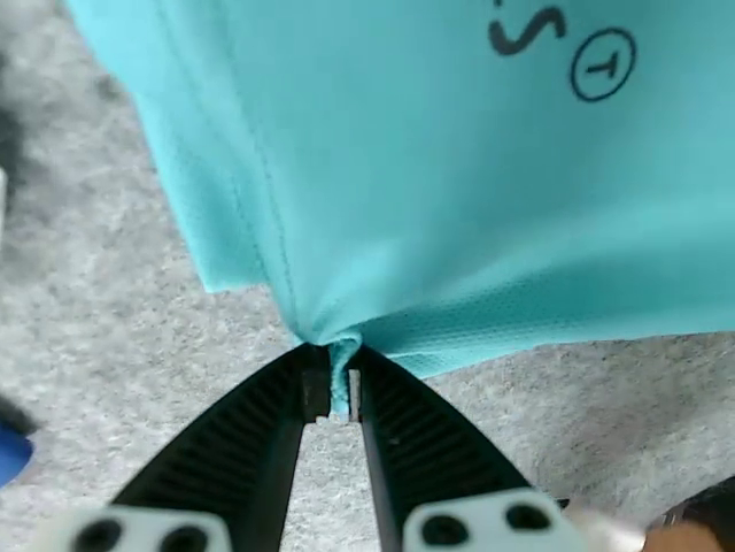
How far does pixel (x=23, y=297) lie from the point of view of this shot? approx. 12.1 centimetres
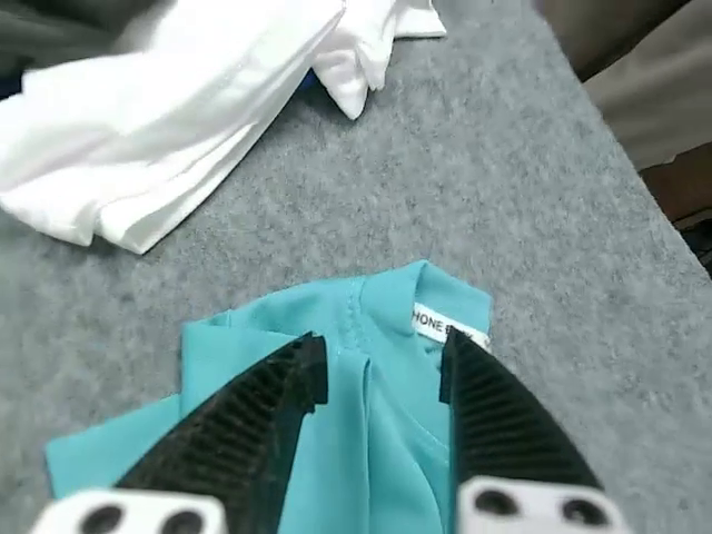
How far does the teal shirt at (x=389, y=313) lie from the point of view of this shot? approx. 21.2 centimetres
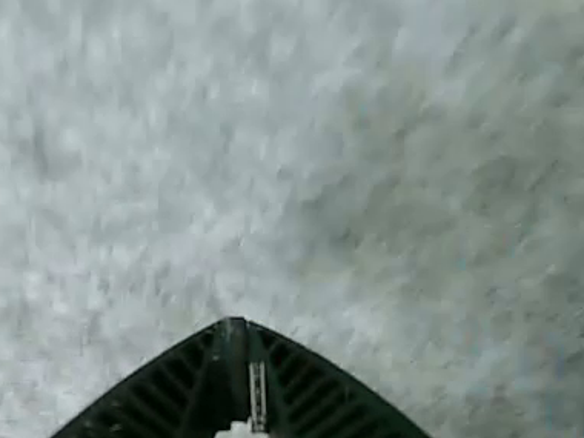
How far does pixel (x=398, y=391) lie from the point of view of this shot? approx. 16.1 centimetres
